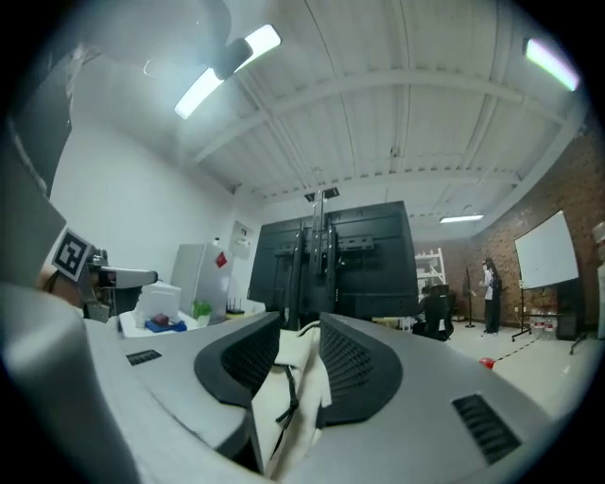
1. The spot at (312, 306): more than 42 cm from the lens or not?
Yep.
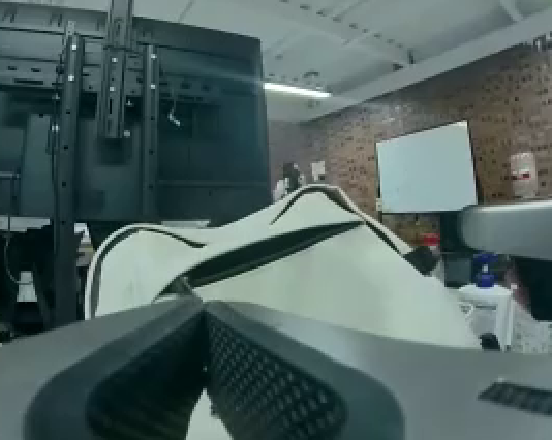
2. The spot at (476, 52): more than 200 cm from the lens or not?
Yep.
